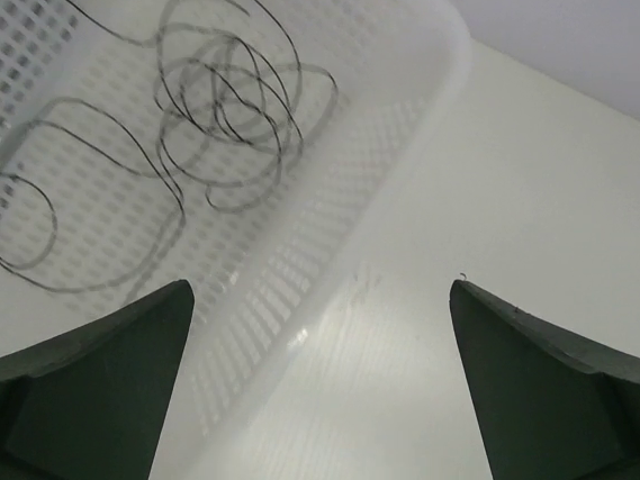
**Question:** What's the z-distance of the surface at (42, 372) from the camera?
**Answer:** 0.074 metres

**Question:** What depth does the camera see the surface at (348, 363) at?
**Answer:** 0.363 metres

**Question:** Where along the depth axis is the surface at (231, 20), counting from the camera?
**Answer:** 0.326 metres

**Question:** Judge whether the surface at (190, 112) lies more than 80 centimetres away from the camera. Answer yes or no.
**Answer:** no

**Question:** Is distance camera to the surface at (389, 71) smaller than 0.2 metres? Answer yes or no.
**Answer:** no

